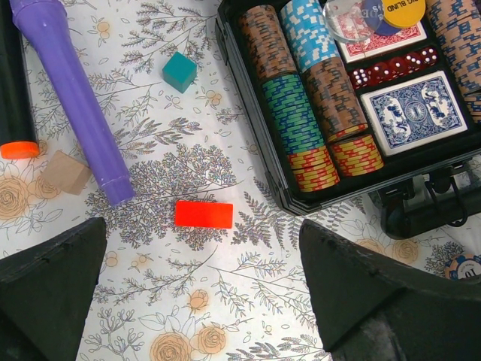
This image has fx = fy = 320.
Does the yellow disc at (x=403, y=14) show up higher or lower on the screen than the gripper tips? Higher.
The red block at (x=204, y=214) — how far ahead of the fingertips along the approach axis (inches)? 3.7 in.
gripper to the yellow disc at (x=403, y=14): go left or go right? Right.
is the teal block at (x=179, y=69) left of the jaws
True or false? True.
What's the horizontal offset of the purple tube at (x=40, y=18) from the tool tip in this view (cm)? 15.0 cm left.
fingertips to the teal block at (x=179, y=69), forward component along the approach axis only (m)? 0.206 m.
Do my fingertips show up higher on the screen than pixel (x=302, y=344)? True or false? True.
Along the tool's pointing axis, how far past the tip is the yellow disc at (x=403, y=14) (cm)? 25.4 cm.
